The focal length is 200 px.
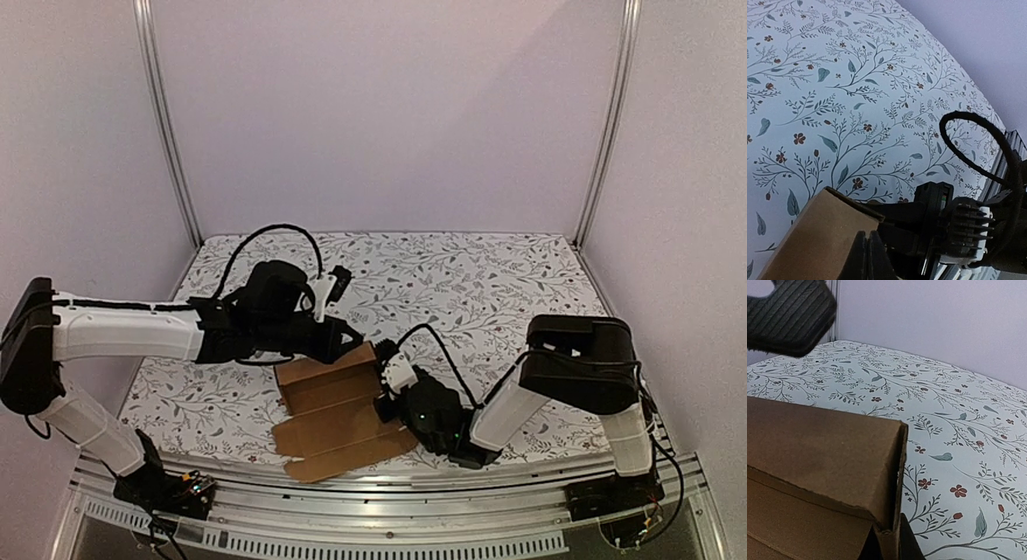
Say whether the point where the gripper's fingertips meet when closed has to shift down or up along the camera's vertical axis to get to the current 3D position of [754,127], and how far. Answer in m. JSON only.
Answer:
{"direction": "up", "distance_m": 0.067}

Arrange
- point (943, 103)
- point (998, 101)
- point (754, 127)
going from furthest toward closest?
1. point (998, 101)
2. point (943, 103)
3. point (754, 127)

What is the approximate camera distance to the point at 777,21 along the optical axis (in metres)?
0.296

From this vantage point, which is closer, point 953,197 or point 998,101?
point 953,197

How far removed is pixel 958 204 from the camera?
103mm

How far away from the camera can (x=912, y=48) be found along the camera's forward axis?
47.0 centimetres

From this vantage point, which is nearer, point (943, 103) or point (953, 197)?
point (953, 197)

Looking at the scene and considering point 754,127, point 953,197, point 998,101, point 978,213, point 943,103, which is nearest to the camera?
point 978,213

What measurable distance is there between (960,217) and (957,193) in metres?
0.264

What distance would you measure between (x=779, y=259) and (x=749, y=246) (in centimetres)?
10.5

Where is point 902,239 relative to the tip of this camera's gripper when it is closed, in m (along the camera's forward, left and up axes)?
(0.063, -0.024, -0.034)

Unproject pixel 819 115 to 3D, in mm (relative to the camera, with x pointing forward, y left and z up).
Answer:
(267, 94, 34)

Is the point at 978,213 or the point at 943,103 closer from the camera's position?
the point at 978,213

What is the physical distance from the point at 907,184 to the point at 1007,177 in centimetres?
33.7

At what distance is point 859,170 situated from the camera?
26.5 cm

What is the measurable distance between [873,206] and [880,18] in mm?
488

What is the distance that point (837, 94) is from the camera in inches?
11.67

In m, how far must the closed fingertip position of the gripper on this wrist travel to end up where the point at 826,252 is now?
0.044

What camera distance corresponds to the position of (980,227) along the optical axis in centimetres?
9.6

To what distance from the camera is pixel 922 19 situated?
2.011ft

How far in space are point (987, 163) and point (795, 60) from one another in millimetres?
456

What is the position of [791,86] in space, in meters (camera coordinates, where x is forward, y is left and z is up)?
(0.262, 0.139, 0.079)

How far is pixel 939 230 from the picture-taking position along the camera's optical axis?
167mm

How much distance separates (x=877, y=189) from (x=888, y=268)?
0.675 ft

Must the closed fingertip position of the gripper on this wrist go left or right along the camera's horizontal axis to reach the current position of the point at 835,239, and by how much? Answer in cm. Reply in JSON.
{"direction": "left", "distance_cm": 2.4}

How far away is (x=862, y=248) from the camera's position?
0.245 feet

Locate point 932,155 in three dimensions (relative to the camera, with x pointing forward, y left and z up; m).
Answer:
(0.346, -0.080, -0.027)
